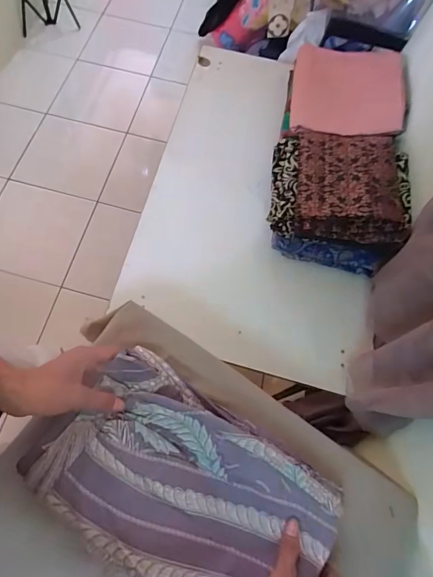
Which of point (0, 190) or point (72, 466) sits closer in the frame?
point (72, 466)

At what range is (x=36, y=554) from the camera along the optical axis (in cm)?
48.9

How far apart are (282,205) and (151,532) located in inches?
21.85

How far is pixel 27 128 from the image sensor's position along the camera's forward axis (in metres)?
1.644

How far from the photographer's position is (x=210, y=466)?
513mm

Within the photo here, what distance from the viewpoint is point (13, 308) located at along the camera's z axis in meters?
1.408

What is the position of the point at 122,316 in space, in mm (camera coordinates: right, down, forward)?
(-145, 41, 586)

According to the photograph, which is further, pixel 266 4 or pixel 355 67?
pixel 266 4

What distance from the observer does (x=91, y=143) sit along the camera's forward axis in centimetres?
167.7

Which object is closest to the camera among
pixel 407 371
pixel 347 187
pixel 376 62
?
pixel 407 371

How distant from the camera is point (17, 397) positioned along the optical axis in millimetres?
410

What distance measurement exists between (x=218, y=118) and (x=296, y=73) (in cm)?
21.7

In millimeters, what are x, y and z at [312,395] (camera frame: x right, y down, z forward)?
(207, 229, 918)

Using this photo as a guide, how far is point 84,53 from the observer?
2.340 m

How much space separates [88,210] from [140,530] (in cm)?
134.8

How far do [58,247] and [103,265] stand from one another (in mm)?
207

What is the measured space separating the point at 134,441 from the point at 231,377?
0.547 ft

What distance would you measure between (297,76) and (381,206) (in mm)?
439

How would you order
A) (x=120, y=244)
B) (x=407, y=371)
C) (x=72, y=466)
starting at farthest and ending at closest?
1. (x=120, y=244)
2. (x=407, y=371)
3. (x=72, y=466)

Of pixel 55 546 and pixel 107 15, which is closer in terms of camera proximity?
pixel 55 546

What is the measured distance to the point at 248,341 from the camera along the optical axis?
2.445 feet

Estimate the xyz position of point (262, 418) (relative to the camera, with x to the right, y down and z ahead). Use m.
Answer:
(0.060, 0.177, 0.577)

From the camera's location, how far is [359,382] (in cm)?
67.5
